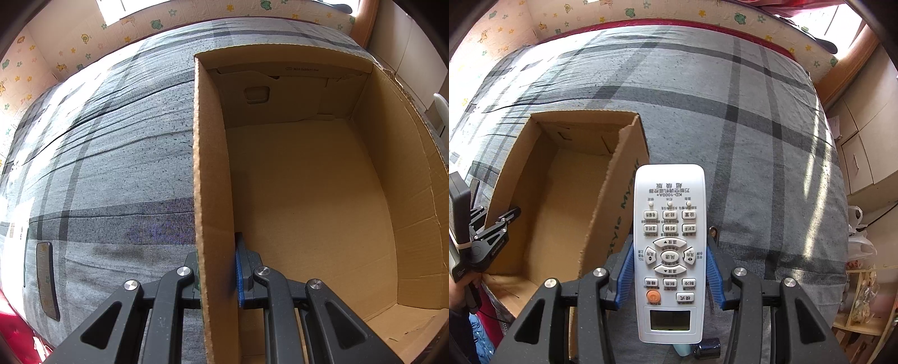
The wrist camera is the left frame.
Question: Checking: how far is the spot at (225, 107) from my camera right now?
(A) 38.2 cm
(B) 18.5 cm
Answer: B

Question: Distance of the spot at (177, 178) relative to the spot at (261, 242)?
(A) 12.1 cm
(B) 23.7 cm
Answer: A

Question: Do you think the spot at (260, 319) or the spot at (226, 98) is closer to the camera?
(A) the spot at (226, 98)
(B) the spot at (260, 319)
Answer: B

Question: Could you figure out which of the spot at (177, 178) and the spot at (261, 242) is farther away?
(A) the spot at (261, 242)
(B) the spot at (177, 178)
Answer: B

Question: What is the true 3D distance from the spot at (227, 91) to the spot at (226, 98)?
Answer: 1.0 cm

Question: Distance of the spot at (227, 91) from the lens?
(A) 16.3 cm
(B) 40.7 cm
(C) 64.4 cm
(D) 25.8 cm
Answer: A

